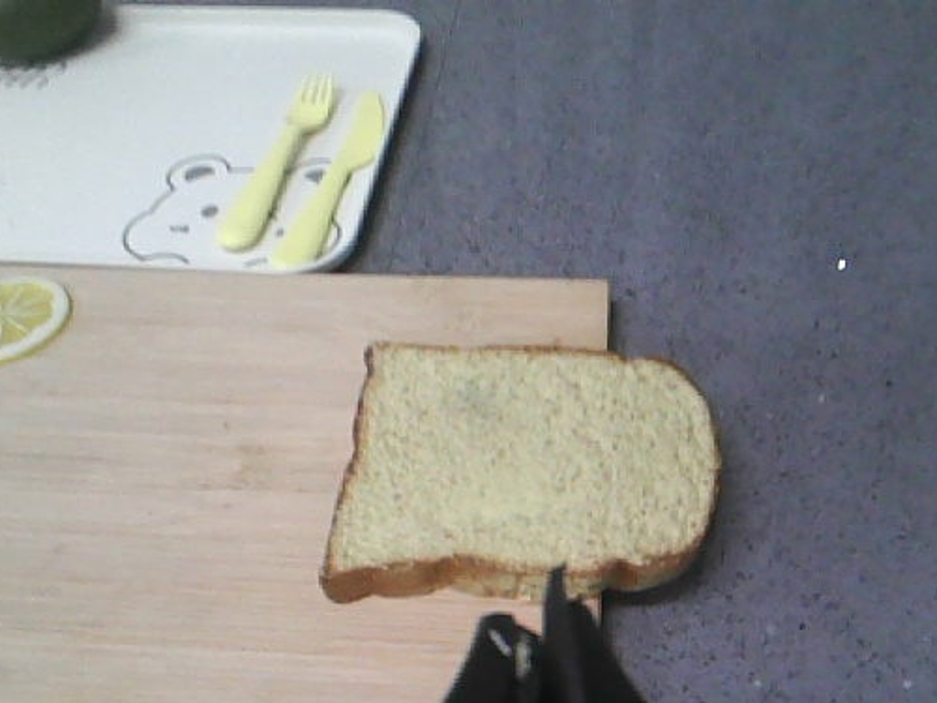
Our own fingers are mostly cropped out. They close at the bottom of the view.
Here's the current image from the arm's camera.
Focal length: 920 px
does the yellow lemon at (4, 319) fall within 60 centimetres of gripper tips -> yes
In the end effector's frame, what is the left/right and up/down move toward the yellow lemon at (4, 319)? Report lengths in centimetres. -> left: 24.2, then down: 3.2
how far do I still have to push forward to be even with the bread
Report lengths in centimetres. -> 22.6
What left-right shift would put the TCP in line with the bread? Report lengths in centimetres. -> left: 0.9
